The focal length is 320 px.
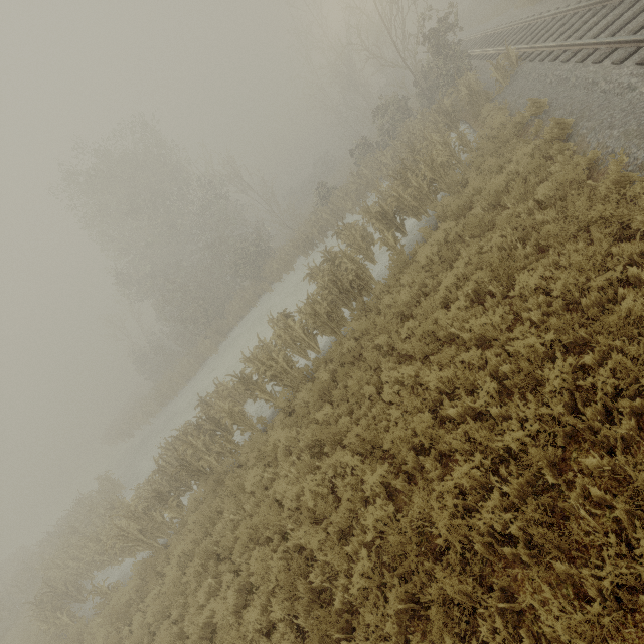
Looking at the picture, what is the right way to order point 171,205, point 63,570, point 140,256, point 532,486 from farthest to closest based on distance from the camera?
point 140,256, point 171,205, point 63,570, point 532,486

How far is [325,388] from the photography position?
8891 mm

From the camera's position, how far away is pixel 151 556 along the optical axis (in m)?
10.9

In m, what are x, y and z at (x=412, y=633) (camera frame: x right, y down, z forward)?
(1.16, 4.00, 4.14)

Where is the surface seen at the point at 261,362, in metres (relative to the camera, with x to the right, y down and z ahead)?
(-2.08, 1.39, 11.00)

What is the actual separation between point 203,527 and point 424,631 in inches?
281

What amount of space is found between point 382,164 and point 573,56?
11.4m

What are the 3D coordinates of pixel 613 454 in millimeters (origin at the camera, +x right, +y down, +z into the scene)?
(3110, 1413, 3438)

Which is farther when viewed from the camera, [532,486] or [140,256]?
[140,256]

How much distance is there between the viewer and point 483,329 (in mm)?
5941

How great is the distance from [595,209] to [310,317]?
24.4ft

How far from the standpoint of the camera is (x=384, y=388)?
7156 millimetres

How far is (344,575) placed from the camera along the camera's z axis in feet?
17.1

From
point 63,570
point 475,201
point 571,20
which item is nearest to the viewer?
point 475,201

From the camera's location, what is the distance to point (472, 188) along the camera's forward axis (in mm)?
9906

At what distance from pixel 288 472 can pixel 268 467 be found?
3.69 feet

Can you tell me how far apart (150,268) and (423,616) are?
3343 cm

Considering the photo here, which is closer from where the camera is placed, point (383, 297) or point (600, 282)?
point (600, 282)

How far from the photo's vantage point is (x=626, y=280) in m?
4.96

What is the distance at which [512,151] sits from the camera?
963 cm

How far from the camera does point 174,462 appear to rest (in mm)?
12859
